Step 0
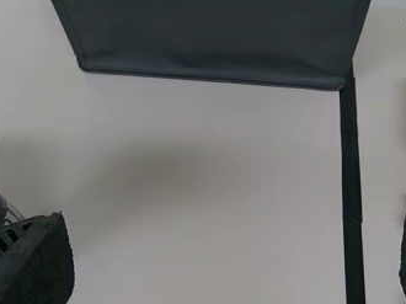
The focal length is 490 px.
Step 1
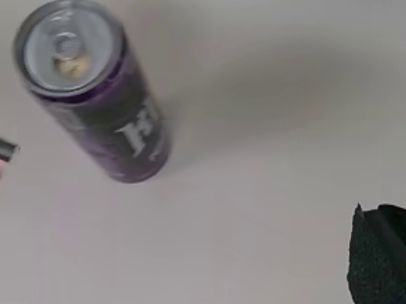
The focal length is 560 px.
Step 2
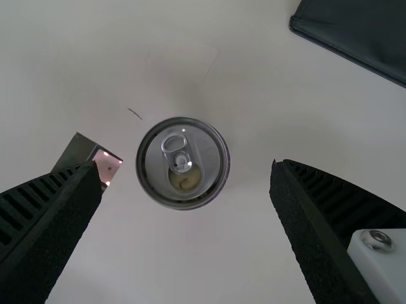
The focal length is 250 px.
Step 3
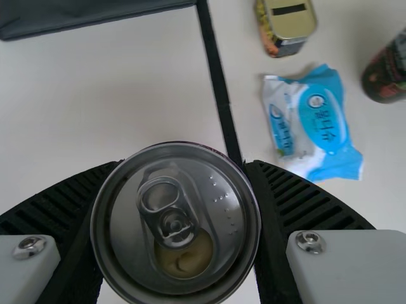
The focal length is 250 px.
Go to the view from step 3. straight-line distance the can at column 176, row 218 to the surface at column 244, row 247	2.4 cm
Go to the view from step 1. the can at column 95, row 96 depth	27.0 cm
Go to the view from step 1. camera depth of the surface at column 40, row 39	27.4 cm
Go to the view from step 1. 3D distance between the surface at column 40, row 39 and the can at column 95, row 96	4.0 cm
